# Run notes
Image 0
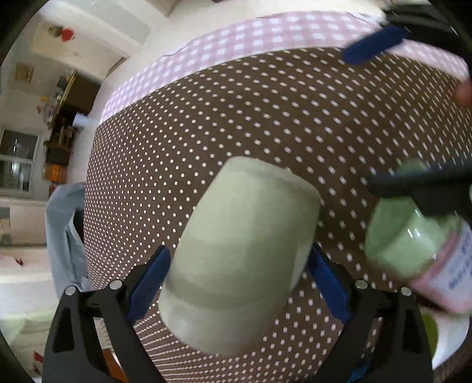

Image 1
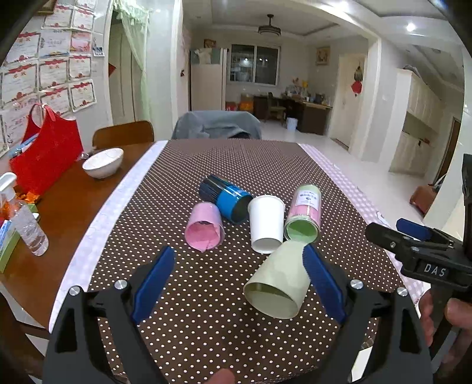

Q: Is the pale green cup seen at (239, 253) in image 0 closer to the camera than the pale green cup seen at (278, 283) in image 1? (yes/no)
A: yes
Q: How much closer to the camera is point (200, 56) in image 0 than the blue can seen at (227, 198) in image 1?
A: 155 mm
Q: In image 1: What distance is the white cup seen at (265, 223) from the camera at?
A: about 297 mm
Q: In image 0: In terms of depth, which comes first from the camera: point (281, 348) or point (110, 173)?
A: point (281, 348)
